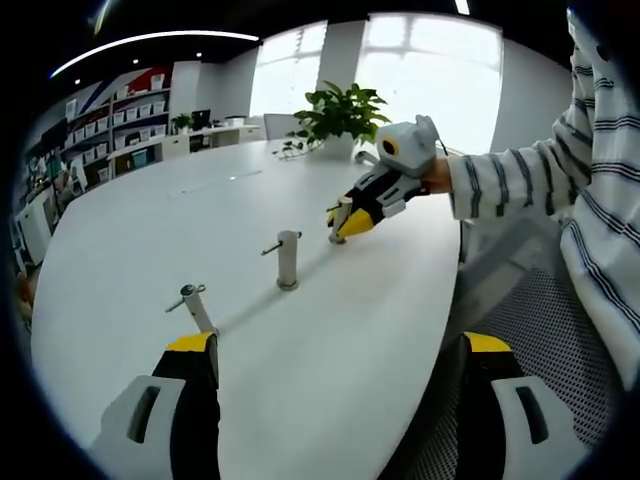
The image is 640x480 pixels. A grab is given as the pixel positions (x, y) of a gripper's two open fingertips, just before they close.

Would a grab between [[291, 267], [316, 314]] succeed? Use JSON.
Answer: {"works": false, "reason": "finger_hits_object"}

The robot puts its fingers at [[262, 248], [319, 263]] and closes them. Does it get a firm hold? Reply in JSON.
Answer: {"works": true}

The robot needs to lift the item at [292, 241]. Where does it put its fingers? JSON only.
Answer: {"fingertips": [[252, 272], [310, 253]]}

